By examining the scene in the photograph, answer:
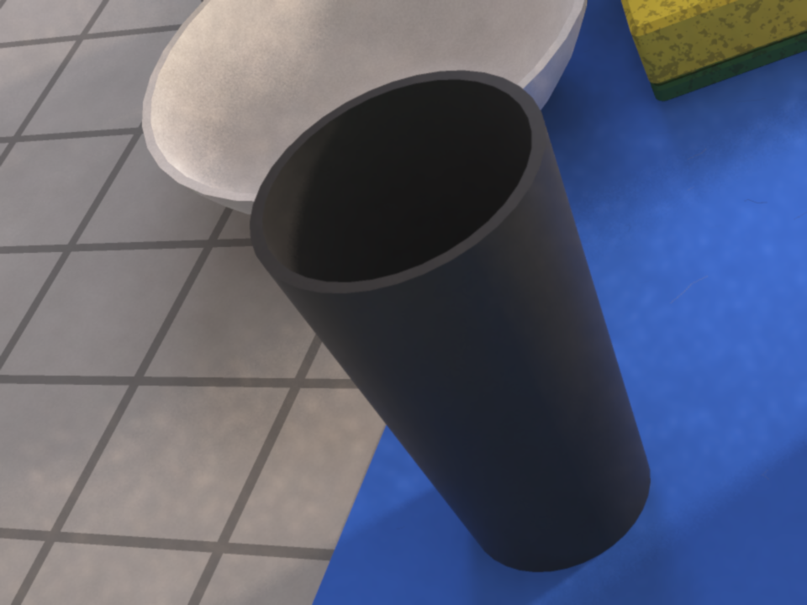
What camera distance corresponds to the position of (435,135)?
1.370ft

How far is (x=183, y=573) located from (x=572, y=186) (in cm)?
15.8

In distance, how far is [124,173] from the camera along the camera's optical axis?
24.94 inches

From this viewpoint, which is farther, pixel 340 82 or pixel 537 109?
pixel 340 82

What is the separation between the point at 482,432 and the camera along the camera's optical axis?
40.1 centimetres

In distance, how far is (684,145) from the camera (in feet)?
1.746

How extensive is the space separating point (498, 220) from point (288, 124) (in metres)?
0.248

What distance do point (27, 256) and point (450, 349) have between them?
0.911 feet

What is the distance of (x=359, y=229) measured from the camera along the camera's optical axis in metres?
0.425

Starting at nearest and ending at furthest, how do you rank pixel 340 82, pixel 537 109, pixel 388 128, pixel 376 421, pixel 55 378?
pixel 537 109 < pixel 388 128 < pixel 376 421 < pixel 55 378 < pixel 340 82

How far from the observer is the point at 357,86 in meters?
0.609

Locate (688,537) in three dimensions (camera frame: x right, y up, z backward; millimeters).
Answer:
(67, -55, -434)

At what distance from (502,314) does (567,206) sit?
0.030 m

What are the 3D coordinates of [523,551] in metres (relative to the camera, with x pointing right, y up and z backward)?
(0.028, -0.059, -0.437)

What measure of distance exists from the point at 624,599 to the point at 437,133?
0.381ft

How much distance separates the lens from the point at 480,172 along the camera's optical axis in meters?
0.421

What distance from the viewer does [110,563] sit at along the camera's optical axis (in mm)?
503

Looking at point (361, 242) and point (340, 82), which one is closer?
point (361, 242)

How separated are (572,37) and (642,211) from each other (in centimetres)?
5.4

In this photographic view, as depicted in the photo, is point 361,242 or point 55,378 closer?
point 361,242

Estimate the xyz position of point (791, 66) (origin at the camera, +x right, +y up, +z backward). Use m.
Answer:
(0.113, 0.069, -0.538)

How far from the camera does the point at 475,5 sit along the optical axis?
0.602m

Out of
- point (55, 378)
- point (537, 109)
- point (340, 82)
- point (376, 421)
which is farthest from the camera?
point (340, 82)
